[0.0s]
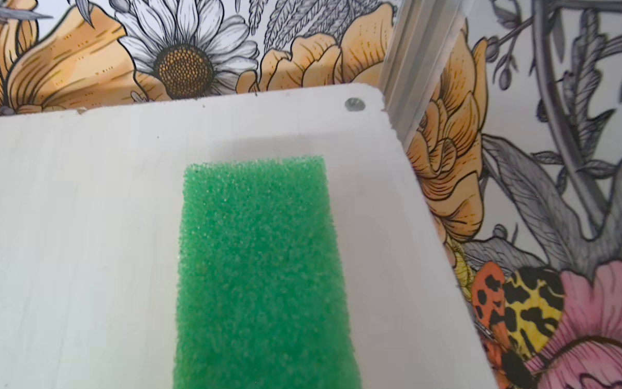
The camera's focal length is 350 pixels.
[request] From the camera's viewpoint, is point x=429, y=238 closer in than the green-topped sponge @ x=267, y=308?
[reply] Nope
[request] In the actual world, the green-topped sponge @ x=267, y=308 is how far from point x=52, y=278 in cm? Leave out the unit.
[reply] 10.4
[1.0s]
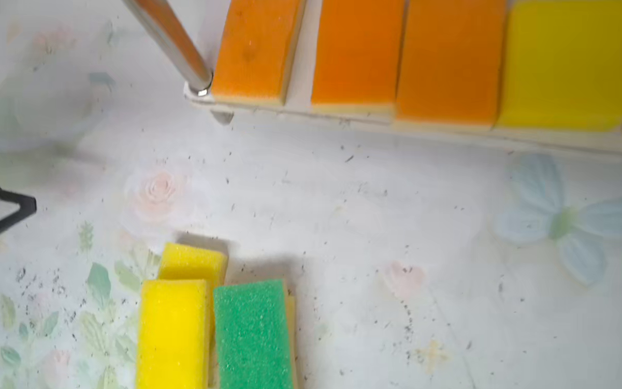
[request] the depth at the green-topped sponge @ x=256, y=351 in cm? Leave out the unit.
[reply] 30.1
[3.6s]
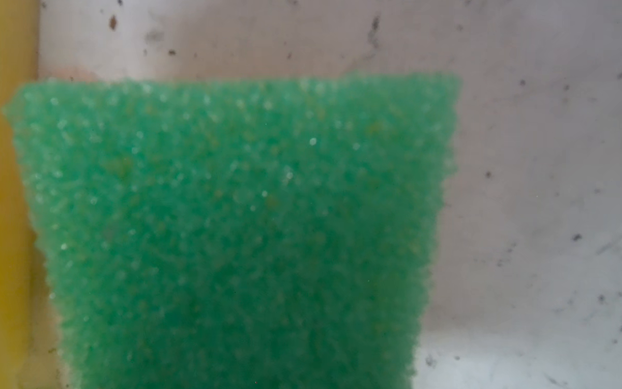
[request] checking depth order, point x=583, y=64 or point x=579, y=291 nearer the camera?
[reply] point x=583, y=64
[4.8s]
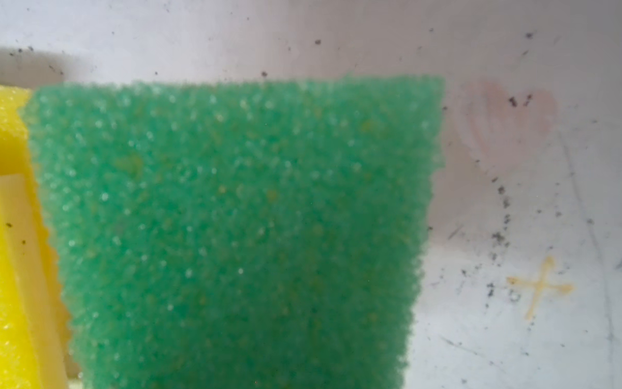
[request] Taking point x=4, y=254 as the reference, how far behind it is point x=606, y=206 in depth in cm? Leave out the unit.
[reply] 6.1
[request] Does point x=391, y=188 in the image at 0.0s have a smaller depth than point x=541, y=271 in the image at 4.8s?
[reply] Nope
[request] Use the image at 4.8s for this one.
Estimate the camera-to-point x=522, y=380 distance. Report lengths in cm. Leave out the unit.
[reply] 17.3
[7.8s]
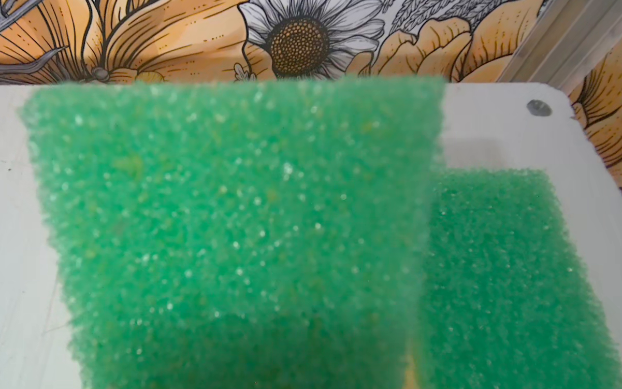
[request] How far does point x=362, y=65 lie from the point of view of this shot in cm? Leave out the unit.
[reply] 34.1
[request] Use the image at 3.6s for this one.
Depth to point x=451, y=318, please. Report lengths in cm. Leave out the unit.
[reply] 12.2
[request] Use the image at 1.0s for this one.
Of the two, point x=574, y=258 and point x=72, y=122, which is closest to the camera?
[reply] point x=574, y=258
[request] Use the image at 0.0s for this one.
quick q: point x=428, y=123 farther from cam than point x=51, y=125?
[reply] Yep
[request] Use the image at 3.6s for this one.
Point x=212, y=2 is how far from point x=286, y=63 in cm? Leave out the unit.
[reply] 2.3
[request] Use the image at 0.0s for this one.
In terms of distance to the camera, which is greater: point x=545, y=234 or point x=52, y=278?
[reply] point x=545, y=234
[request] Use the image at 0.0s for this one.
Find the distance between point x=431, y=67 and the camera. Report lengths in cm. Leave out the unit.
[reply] 34.7
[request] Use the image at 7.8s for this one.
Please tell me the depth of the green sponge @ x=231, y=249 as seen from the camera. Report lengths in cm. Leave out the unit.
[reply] 6.0
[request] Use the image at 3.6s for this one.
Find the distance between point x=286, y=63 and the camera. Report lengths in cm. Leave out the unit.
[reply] 9.2
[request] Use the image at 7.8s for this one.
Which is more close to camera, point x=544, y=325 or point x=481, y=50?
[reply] point x=544, y=325
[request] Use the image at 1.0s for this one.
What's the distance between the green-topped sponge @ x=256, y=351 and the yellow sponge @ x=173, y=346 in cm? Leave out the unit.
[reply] 8.2
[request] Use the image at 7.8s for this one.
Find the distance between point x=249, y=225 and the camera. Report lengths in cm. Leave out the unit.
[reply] 6.0
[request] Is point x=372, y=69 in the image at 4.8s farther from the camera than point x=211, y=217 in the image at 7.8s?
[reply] Yep
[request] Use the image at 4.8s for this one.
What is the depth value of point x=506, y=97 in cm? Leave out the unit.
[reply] 15.3
